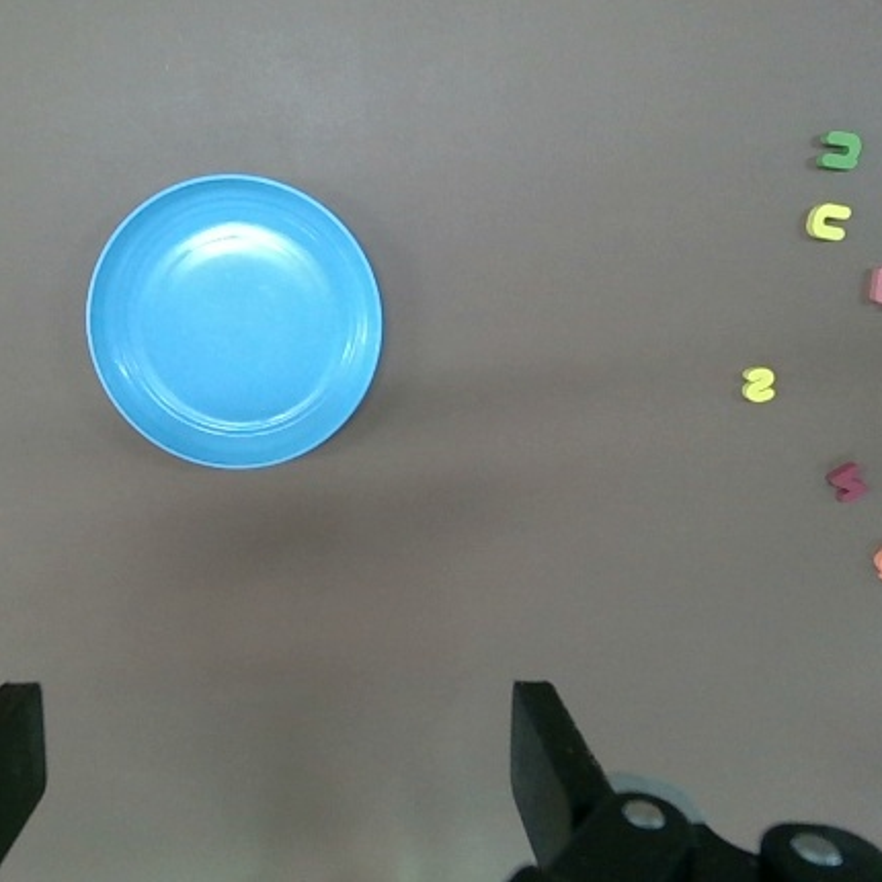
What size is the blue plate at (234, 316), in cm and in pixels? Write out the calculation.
Physical size ≈ 19.6 cm
Edge pixels: (87, 321), (380, 321)
Apparent size = 380 - 87 = 293 px
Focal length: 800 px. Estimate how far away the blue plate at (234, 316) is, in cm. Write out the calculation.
Distance from the camera = focal length · physical size / apparent size = 800 · 19.6 / 293 = 53.5 cm
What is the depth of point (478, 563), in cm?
59.4
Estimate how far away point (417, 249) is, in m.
0.546
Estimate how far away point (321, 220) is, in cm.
52.1
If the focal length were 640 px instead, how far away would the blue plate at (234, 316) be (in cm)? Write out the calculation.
Distance from the camera = focal length · physical size / apparent size = 640 · 19.6 / 293 = 42.8 cm
